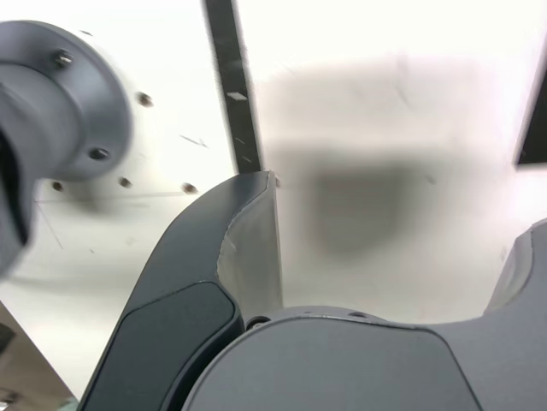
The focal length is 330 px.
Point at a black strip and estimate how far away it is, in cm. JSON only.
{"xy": [223, 26], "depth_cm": 19.3}
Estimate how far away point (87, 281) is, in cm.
32.1
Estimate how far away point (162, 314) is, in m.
0.070
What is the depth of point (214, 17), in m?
0.191
